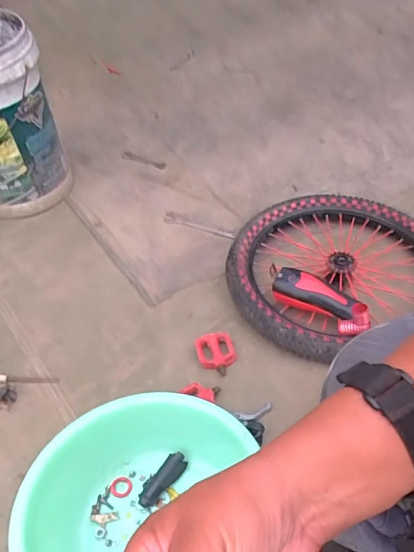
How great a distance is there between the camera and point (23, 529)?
657 mm

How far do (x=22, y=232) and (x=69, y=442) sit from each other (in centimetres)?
70.2

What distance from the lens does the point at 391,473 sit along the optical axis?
9.33 inches

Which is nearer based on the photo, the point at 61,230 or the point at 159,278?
the point at 159,278

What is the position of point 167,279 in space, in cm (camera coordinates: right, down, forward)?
(-8.5, 1.8, 115.3)

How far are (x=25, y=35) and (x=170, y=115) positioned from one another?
57.9 cm

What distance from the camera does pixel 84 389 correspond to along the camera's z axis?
94.6 cm

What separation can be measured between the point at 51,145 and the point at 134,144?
13.52 inches

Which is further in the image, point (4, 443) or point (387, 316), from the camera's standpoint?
point (387, 316)

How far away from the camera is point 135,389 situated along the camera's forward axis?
937 mm

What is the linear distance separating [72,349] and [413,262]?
74.9cm

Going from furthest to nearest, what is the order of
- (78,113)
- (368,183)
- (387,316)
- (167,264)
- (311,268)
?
1. (78,113)
2. (368,183)
3. (167,264)
4. (311,268)
5. (387,316)

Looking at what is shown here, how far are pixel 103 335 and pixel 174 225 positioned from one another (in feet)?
1.314

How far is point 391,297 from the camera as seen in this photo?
0.993 m

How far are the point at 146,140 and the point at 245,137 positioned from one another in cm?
30.3

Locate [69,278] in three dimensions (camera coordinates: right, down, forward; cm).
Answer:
(-30.5, 1.7, 117.0)

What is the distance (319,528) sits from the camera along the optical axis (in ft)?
0.763

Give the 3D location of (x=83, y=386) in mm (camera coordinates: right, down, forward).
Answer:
(-235, 219, 955)

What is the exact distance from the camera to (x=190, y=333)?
1039 millimetres

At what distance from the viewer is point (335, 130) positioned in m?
1.544

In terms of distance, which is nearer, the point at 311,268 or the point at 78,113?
the point at 311,268

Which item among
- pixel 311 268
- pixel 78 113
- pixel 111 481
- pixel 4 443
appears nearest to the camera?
pixel 111 481

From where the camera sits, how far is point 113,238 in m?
1.277
